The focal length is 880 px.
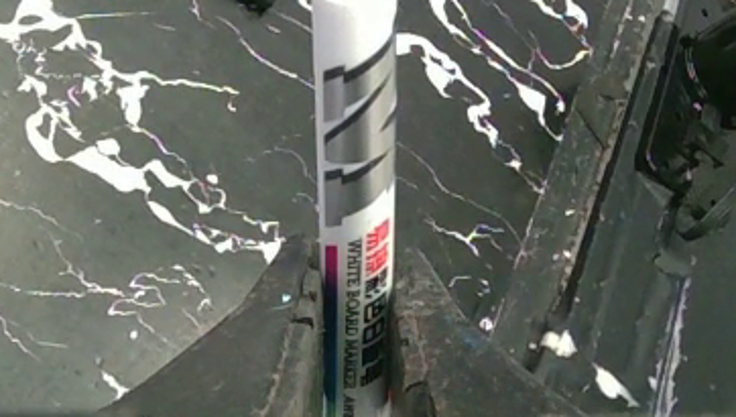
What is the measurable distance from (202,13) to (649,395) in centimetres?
28.6

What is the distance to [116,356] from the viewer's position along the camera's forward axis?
31.7 centimetres

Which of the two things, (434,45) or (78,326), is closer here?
(78,326)

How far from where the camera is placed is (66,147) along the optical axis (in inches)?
13.11

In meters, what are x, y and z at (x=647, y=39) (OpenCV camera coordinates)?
(0.176, -0.107, 0.547)

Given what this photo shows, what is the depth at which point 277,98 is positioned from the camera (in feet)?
1.281

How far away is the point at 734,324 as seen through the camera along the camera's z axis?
1.622 ft

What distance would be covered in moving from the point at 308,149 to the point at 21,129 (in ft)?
0.396

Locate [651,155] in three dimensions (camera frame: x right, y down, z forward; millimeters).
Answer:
(162, -31, 501)

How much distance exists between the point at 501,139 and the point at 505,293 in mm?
83

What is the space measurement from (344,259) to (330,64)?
28 millimetres

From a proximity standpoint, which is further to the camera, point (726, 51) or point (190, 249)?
point (726, 51)

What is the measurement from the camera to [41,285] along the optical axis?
31.2 cm

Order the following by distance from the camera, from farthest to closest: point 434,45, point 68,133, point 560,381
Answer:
point 434,45 > point 560,381 > point 68,133

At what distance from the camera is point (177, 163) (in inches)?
13.96

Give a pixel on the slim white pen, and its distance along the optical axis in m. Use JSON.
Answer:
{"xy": [354, 64], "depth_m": 0.099}

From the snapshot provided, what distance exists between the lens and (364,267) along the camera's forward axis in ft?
0.378

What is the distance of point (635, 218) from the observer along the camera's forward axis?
48.6 cm
